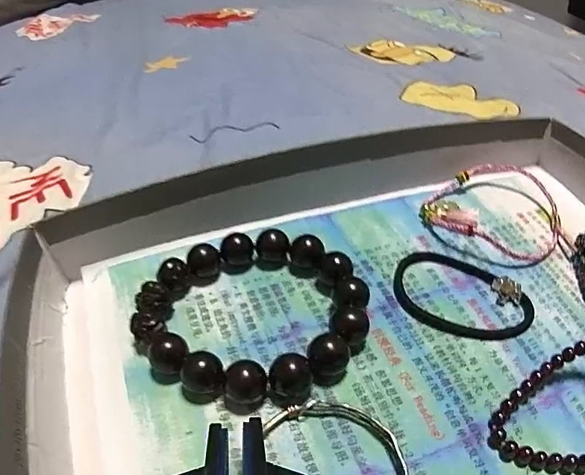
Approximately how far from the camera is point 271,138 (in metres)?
0.281

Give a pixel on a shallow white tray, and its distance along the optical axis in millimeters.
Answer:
[47,309], 159 millimeters

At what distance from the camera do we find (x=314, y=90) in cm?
34.9

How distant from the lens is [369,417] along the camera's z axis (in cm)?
13.7

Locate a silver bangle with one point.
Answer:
(376,466)

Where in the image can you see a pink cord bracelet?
(498, 220)

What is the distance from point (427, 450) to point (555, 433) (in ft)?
0.165

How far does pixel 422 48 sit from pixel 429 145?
1.010 ft

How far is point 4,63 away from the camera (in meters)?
0.493

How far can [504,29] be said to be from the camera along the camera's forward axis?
0.631m

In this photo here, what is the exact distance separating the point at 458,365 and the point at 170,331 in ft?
0.351

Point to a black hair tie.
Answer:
(461,297)

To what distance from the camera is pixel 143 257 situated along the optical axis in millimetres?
193

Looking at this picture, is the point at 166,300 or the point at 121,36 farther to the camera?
the point at 121,36

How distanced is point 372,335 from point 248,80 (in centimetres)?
27.5

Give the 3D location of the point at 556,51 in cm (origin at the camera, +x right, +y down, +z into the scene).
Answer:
(39.6, -29.6, 56.8)

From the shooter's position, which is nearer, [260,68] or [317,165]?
[317,165]

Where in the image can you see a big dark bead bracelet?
(249, 317)

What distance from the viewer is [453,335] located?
6.45 inches

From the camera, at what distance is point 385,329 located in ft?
0.546

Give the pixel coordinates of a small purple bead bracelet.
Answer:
(576, 414)

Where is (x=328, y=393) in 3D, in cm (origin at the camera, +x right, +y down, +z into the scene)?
(1.3, 5.1, 14.4)

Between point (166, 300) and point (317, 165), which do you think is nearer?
point (166, 300)
